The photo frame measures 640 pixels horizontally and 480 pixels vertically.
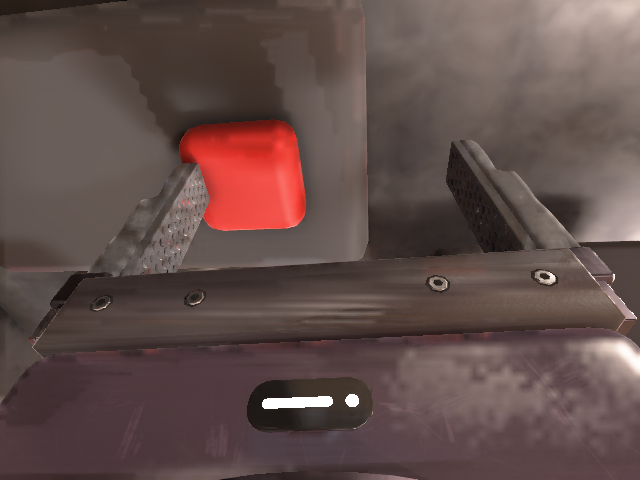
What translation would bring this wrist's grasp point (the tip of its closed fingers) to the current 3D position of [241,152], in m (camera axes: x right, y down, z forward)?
(-0.036, -0.007, -0.007)

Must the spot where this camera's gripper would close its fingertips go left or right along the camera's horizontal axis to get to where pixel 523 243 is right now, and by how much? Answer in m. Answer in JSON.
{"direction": "right", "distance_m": 0.054}

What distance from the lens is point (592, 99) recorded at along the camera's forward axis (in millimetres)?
209

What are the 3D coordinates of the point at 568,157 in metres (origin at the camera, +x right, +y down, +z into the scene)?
(0.164, -0.054, 0.233)

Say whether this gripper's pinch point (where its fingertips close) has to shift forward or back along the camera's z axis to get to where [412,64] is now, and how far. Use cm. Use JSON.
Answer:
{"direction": "forward", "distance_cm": 4.3}

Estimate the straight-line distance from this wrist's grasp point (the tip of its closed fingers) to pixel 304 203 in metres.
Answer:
0.025

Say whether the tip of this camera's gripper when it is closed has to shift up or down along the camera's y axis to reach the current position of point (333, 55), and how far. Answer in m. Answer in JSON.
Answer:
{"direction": "up", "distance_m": 0.044}

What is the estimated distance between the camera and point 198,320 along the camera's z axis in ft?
0.229

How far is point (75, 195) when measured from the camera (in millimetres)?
197

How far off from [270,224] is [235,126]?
1.94 inches

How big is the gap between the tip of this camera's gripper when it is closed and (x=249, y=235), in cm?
6.9

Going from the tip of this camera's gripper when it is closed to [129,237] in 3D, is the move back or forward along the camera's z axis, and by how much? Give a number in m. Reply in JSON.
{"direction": "back", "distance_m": 0.045}

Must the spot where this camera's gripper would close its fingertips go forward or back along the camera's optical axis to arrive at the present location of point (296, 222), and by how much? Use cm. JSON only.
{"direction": "forward", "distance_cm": 1.9}

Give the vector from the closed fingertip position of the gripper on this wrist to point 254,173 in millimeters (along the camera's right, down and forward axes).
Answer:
(-31, 1, -1)

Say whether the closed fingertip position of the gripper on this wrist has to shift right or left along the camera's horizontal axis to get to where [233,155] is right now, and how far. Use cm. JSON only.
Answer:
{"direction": "left", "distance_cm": 4.0}

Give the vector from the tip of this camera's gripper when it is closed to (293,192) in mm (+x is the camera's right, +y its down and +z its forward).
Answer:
(-14, 8, 7)

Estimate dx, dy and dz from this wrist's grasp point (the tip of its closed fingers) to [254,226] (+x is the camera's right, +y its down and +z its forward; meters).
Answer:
(-0.035, 0.024, 0.020)

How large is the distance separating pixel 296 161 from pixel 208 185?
0.043 m

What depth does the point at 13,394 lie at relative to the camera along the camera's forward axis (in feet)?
0.198

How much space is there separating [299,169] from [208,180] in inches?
1.68
